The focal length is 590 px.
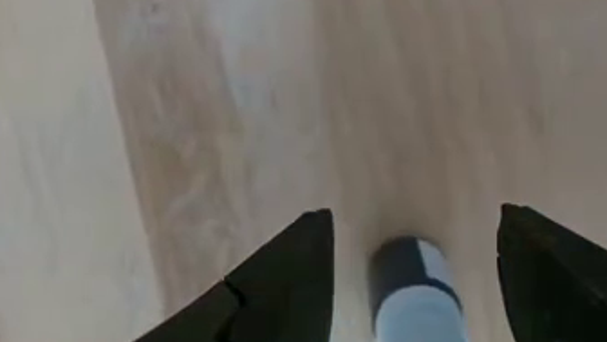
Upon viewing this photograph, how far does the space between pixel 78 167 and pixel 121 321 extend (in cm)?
3.9

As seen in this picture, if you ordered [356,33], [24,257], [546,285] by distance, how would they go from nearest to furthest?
[546,285] → [356,33] → [24,257]

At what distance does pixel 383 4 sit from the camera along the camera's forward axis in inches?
4.77

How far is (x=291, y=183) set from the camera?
0.442 ft

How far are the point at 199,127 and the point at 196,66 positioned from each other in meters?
0.014

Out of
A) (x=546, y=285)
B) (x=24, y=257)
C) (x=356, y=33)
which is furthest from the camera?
(x=24, y=257)

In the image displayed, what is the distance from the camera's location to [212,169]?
0.444 ft

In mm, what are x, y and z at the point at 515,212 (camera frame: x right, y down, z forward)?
(37, 7, 100)

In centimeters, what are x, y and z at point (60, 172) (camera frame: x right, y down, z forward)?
(-5.5, 0.0, 13.8)

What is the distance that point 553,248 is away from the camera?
8.2cm

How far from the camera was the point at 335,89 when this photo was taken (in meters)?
0.128

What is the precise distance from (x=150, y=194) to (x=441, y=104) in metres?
0.069

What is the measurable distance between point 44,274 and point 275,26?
3.16 inches

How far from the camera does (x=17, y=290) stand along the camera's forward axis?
0.147 m

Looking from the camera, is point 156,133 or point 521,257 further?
point 156,133

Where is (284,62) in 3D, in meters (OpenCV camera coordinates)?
(-0.004, -0.024, 0.127)

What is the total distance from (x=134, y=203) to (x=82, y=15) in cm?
4.3

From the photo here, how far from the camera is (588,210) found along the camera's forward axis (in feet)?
0.433

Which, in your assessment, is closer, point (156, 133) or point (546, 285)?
point (546, 285)

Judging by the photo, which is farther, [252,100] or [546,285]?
[252,100]

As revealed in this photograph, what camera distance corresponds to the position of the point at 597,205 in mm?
131

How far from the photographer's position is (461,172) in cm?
13.1
